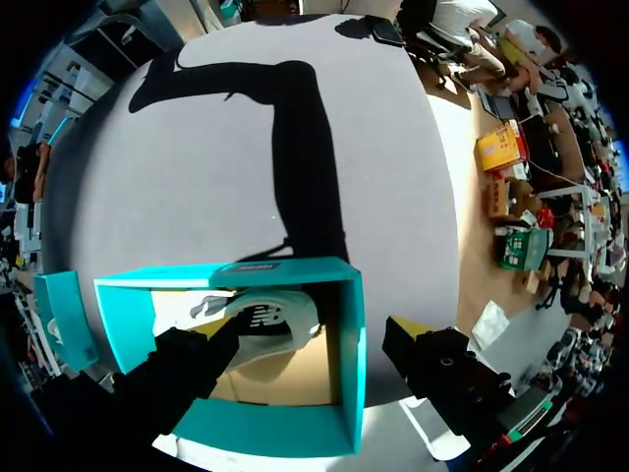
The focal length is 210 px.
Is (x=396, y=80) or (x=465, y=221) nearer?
(x=396, y=80)

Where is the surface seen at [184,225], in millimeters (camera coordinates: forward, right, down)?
(313, -224, -27)

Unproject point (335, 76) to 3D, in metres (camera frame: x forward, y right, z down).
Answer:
(0.310, 0.045, -0.321)

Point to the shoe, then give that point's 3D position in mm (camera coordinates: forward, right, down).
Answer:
(270,325), at (268, -58, 118)

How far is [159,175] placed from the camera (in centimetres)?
31.0

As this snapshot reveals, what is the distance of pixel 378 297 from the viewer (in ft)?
1.045

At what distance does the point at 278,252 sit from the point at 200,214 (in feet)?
0.495

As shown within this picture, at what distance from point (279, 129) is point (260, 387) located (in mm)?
465

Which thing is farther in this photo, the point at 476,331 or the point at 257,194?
the point at 476,331

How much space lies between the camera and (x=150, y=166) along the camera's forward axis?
0.309 metres

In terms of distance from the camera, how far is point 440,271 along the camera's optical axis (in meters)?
0.319

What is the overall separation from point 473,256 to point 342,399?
1.300 metres

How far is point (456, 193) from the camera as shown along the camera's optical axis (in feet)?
3.497

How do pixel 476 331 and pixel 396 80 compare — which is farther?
pixel 476 331

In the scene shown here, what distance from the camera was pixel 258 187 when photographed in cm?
31.3

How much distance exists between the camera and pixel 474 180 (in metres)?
1.066

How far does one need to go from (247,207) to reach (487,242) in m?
1.549

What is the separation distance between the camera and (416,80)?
0.311 metres

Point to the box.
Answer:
(286, 433)
